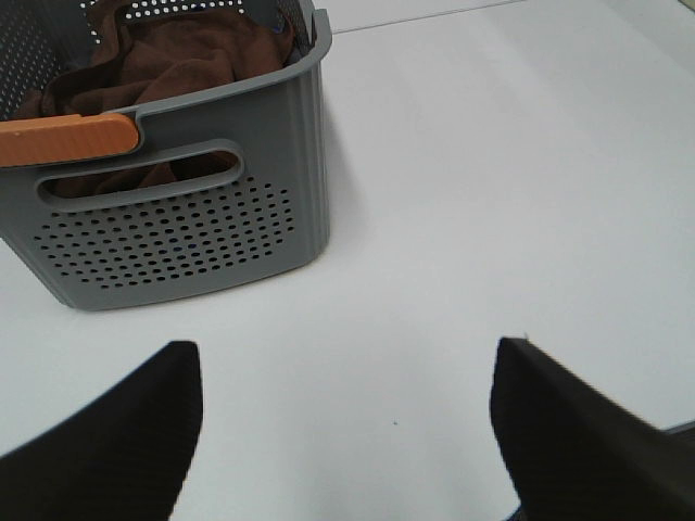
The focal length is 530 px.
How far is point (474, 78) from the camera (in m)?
0.635
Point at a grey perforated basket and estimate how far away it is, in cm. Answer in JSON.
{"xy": [186, 233], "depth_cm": 37.8}
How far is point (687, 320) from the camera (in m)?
0.409
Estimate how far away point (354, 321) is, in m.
0.423
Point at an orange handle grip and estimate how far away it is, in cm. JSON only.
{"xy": [66, 138], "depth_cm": 28.4}
